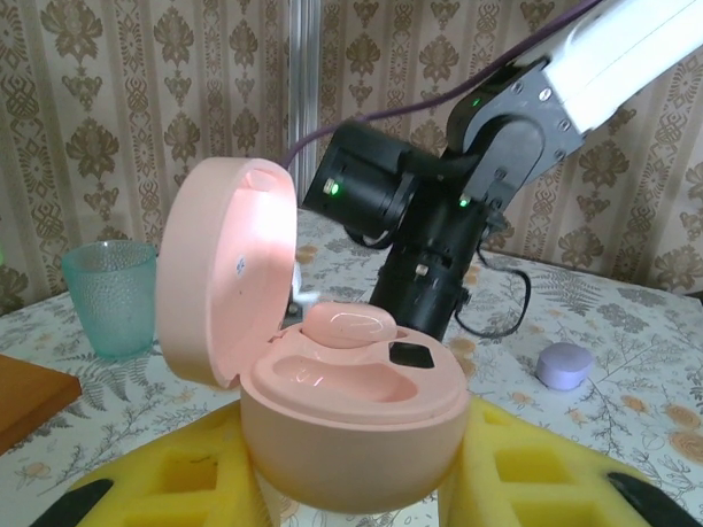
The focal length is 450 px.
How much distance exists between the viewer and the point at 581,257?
28.89 inches

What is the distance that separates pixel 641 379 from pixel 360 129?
38.4 centimetres

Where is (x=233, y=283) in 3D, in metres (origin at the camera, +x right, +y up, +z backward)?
(-0.022, -0.004, -0.084)

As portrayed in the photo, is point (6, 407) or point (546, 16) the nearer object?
point (6, 407)

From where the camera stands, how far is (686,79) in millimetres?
599

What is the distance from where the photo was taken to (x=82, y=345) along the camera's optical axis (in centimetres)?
43.9

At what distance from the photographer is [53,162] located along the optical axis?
1.656 feet

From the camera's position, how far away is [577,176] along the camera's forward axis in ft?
2.290

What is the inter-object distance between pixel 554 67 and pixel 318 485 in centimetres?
26.9

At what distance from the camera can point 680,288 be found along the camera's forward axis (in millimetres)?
681

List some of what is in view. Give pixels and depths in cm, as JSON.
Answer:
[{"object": "teal cup", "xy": [109, 296], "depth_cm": 38.3}, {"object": "lilac case", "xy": [565, 364], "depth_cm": 41.7}, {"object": "open pink charging case", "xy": [353, 428], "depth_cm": 5.8}]

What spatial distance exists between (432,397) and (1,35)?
57.0cm

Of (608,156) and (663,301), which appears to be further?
(608,156)

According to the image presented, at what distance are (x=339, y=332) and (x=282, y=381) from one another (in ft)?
0.059

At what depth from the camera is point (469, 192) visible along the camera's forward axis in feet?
0.903

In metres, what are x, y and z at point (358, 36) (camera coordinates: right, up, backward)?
(0.013, 0.404, -0.791)

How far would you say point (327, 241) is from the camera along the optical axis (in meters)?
0.744

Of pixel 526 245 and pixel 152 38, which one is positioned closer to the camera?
pixel 152 38
